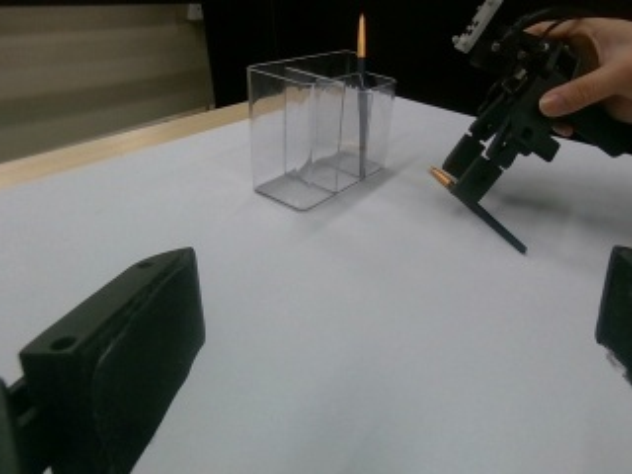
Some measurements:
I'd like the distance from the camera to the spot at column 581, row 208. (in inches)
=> 14 in, roughly.
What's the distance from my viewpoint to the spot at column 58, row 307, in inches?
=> Maybe 10 in.
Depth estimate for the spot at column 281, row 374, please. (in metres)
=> Around 0.21 m.
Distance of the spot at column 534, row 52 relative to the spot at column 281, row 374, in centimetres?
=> My estimate is 28 cm.
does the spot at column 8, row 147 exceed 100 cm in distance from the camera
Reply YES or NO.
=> YES
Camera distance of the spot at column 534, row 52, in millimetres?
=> Looks like 299 mm.
